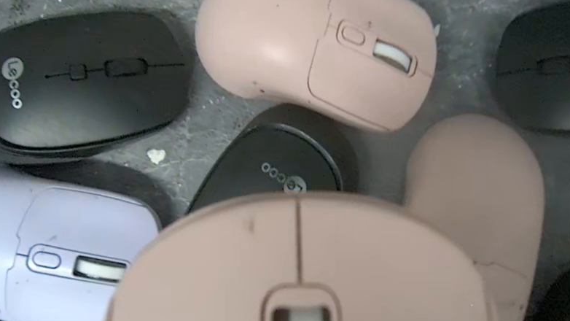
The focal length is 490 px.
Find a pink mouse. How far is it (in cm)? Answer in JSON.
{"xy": [307, 34], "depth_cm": 20.0}
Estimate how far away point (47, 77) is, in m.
0.207
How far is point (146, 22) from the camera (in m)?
0.223
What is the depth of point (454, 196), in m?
0.197
